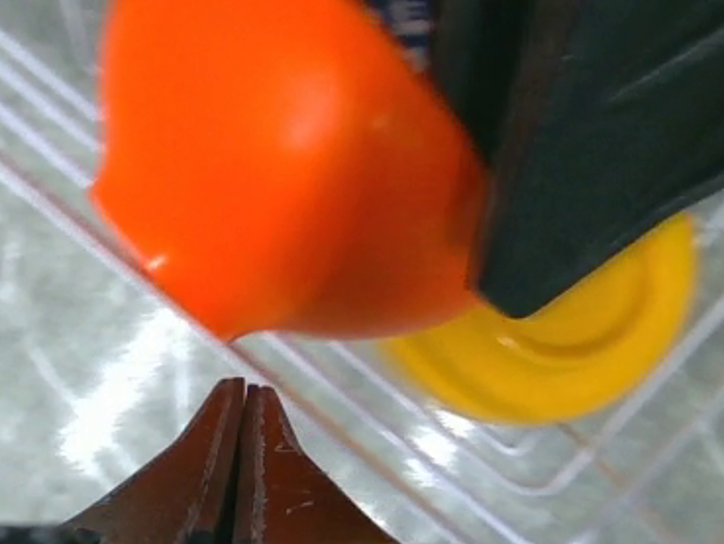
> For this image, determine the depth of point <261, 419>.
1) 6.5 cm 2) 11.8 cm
2
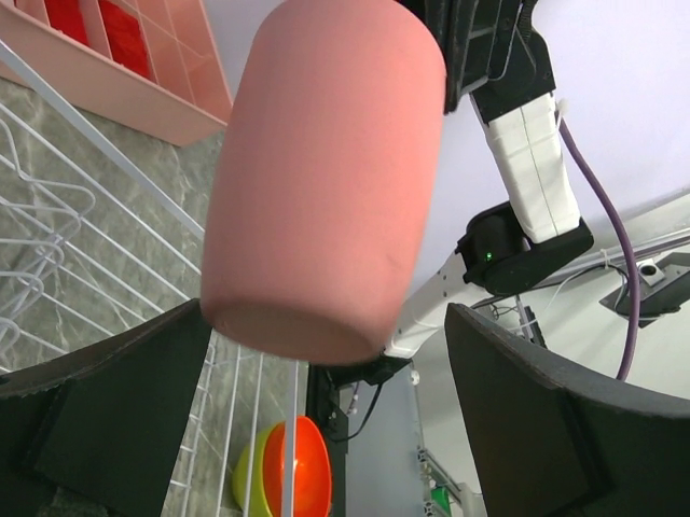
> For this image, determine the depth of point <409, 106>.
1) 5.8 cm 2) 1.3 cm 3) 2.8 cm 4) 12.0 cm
4
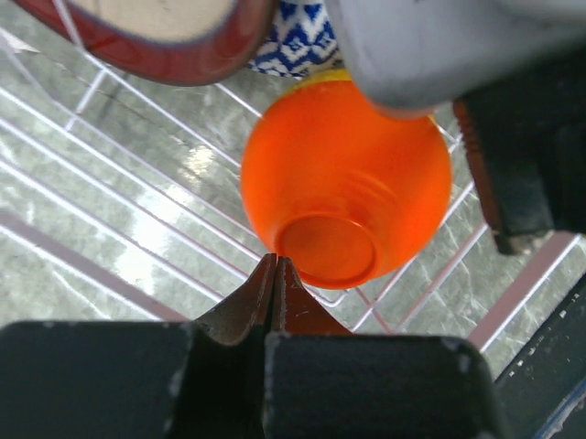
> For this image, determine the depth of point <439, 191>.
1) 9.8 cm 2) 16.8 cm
2
